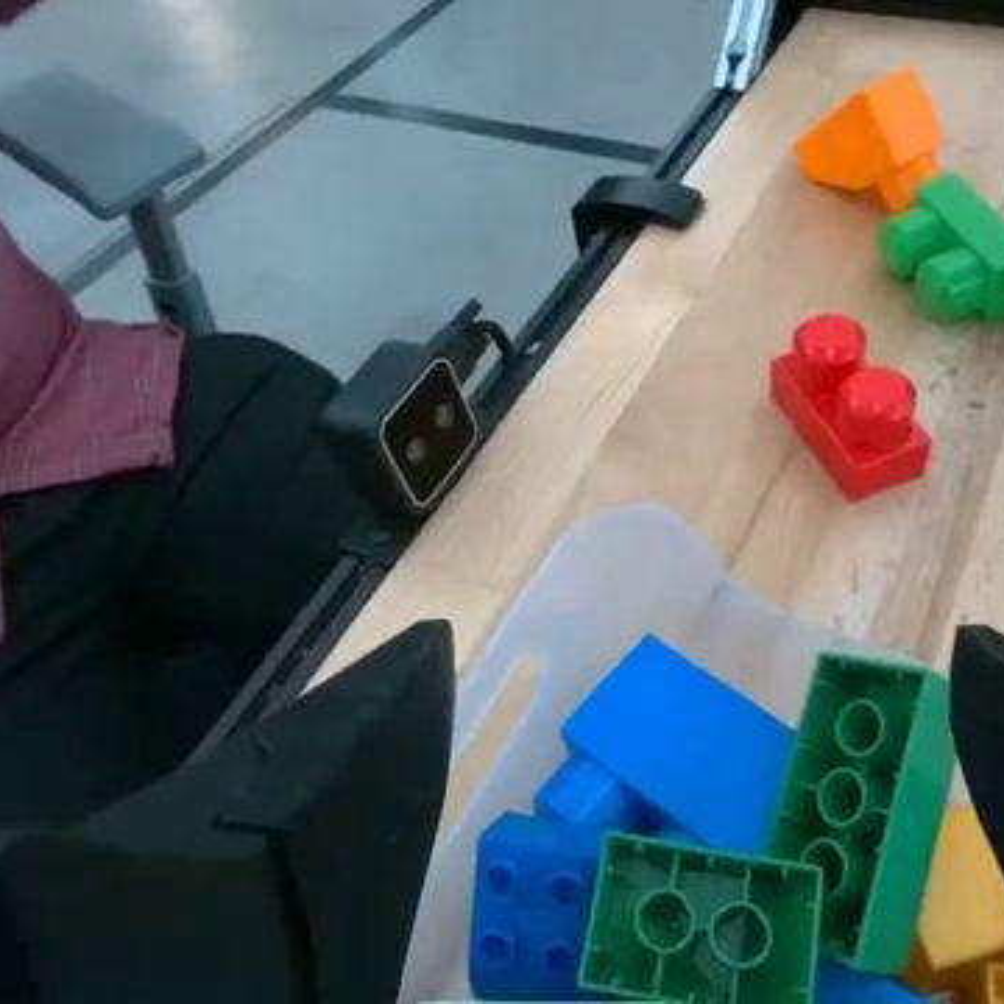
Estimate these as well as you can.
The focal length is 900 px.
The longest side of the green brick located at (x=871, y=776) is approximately 6.2 cm.
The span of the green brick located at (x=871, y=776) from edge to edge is 3.5 cm.
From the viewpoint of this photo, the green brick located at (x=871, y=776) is 20.1 cm away.
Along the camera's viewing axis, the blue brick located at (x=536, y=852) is 20.7 cm out.
